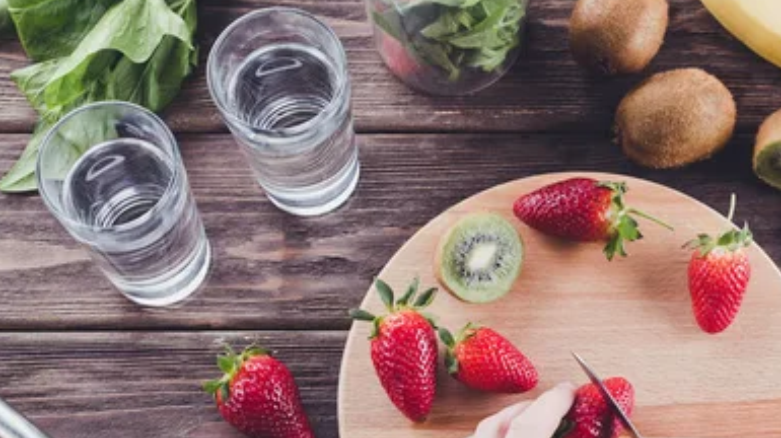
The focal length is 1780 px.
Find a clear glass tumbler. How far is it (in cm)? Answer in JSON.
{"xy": [289, 106], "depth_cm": 95.2}
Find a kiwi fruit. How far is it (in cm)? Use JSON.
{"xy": [676, 118], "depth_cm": 93.1}
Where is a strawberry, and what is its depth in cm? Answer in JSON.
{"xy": [583, 213], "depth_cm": 91.1}
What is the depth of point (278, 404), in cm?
88.1
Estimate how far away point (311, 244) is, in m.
0.947
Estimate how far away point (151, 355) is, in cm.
92.3
